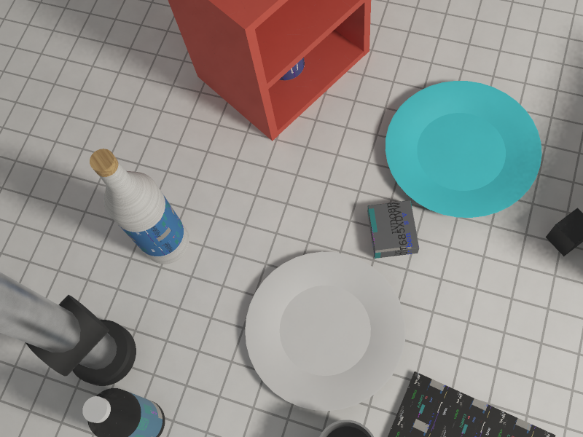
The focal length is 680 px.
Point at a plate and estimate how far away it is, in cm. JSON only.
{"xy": [325, 331], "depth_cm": 101.5}
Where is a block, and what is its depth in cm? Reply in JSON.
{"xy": [568, 232], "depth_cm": 98.2}
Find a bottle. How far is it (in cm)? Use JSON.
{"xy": [123, 415], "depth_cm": 84.2}
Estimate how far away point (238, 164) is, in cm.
113.3
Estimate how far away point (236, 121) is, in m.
1.163
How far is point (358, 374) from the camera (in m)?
0.983
